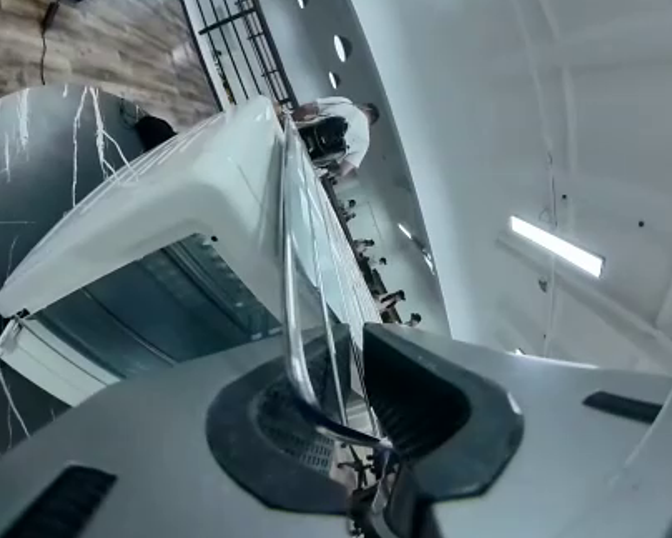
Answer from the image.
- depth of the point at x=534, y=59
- 1.64 m
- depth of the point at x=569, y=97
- 1.61 m
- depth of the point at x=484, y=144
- 2.91 m
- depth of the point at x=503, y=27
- 1.62 m
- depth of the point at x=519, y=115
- 2.24 m
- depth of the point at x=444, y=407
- 0.07 m
